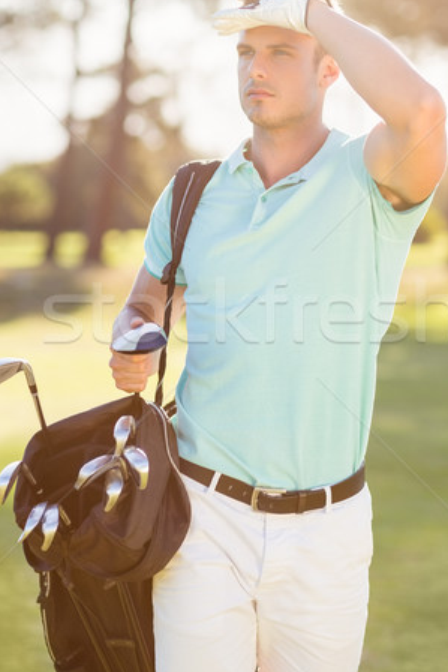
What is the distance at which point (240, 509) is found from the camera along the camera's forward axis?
2.57m

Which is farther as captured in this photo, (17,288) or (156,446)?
(17,288)

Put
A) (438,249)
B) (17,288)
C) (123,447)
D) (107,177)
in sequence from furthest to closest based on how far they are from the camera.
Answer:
(438,249) → (107,177) → (17,288) → (123,447)

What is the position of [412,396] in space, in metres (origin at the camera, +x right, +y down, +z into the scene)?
(1.78, 0.57, 10.71)

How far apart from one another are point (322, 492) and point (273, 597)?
26cm

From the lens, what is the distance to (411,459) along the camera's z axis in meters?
7.80

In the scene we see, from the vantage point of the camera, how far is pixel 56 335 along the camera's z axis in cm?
1675

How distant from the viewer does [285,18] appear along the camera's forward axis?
2.48 meters

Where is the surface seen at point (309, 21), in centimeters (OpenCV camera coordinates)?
(19, -68, 246)

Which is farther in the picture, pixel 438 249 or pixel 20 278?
pixel 438 249

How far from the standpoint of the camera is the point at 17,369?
2635 mm

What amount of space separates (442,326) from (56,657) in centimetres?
1651

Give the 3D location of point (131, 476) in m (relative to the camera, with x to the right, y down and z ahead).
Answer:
(-0.20, 0.30, 2.47)

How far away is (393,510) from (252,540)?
3942 mm

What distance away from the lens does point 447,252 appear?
40.7 meters

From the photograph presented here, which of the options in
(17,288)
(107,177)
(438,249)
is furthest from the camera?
(438,249)

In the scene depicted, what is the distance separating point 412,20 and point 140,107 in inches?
287

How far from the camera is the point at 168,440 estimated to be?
8.46ft

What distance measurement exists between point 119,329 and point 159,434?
0.29 metres

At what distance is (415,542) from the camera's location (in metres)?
5.76

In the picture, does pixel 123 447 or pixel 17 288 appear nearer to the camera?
pixel 123 447

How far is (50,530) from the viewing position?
242 centimetres

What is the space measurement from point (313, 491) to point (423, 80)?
933 millimetres
